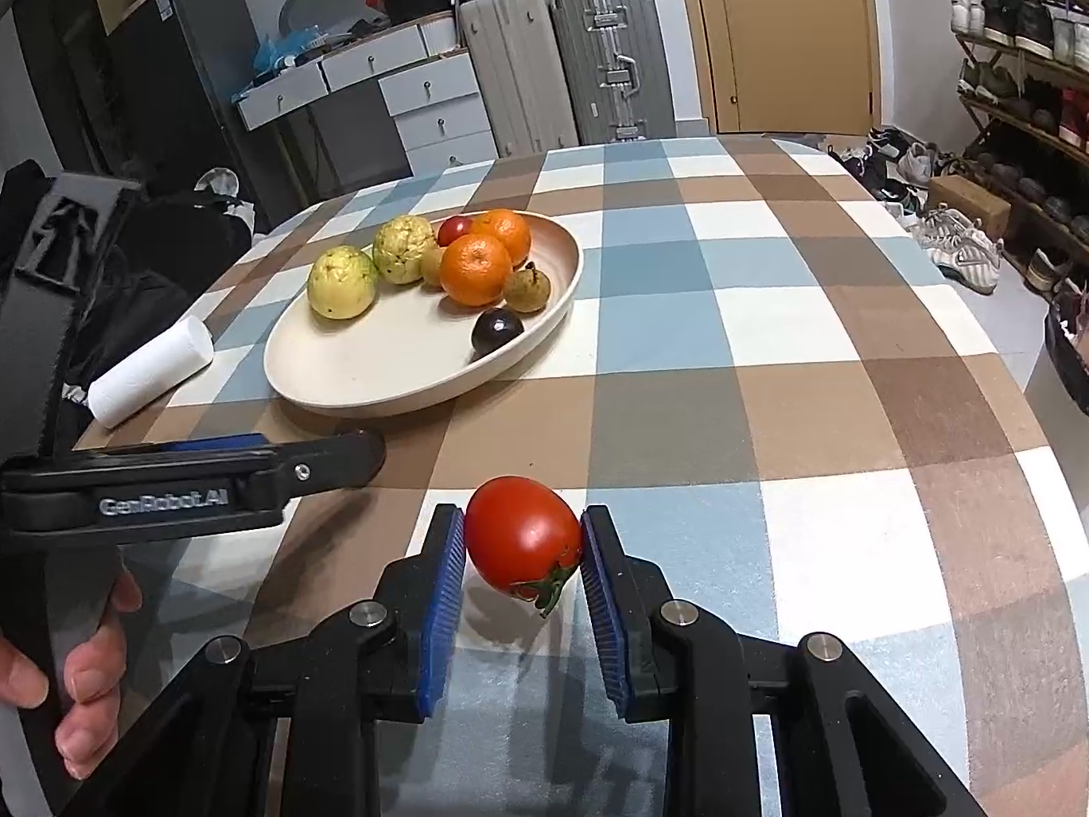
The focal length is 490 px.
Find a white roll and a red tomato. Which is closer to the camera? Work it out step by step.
White roll: pixel (180, 350), depth ≈ 33.4 cm
Red tomato: pixel (521, 533), depth ≈ 11.4 cm
Compare the depths: 11.4 < 33.4
Answer: red tomato
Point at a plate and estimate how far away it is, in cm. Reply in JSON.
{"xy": [406, 357], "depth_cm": 28.2}
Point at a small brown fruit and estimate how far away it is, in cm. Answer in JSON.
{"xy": [526, 292], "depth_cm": 26.7}
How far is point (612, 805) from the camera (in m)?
0.103
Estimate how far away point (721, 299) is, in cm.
25.8
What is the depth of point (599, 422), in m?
0.215
